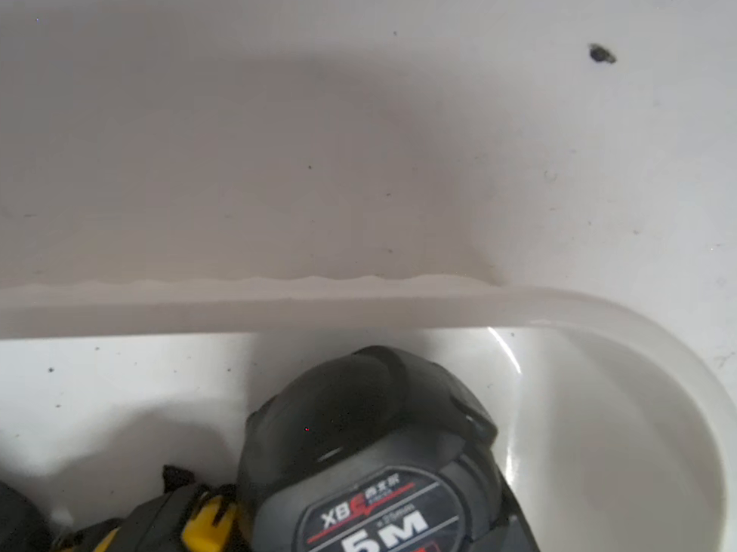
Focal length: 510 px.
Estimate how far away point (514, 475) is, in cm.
17.3
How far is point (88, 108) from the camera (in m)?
0.139
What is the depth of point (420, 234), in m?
0.150
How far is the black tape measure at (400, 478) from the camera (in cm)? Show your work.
Physical size ≈ 6.5 cm
Edge pixels: (249, 542), (494, 439)
Size in the image = √((494 - 249)² + (542 - 439)²) = 266 px
Depth = focal length · physical size / size in the image = 510 · 6.5 / 266 = 12.5 cm
